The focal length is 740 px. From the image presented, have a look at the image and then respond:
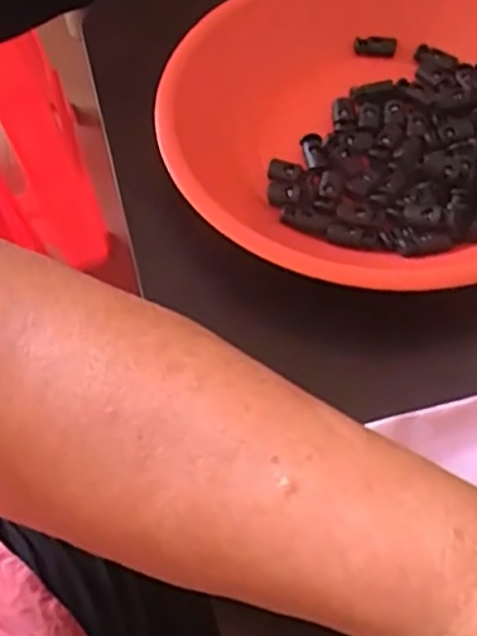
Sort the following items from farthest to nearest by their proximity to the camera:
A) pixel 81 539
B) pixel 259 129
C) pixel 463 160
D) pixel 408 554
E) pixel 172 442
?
1. pixel 259 129
2. pixel 463 160
3. pixel 81 539
4. pixel 172 442
5. pixel 408 554

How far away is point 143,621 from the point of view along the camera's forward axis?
439 mm

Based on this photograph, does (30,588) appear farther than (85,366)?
Yes

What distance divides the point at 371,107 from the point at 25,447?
8.83 inches

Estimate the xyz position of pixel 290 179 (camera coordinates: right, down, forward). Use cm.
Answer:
(2.3, -6.2, 33.1)

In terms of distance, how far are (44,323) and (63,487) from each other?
52 mm

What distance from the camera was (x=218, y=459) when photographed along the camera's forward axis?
0.212m

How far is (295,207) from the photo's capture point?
325 mm

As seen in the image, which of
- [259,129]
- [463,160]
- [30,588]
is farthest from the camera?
[30,588]

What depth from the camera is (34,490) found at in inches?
9.36

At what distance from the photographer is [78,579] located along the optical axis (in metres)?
0.445

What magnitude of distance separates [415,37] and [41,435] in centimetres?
27.7

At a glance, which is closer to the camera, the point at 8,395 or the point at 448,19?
the point at 8,395

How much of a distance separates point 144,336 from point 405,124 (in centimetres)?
18.0

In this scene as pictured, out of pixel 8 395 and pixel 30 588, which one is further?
pixel 30 588

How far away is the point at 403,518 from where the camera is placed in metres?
0.191

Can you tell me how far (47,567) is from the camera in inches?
17.64

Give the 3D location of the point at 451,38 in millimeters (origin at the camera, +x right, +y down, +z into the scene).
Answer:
(108, -142, 373)

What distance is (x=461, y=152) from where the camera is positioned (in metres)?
0.323

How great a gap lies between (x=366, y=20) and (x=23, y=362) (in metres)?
0.256

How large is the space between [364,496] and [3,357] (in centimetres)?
11.9

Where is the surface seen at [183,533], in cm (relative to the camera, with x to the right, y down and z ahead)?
(-1.6, 5.9, 21.3)

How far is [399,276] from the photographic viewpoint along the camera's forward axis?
281 mm
